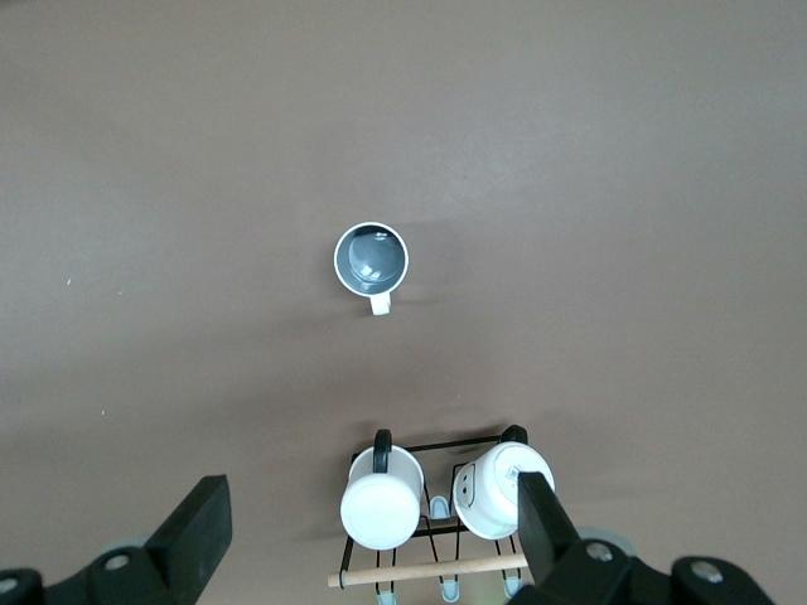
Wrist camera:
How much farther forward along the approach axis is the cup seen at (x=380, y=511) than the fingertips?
Around 33.7 cm.
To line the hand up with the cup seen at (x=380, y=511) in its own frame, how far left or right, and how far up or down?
Left: 1.4 cm, down: 20.2 cm.
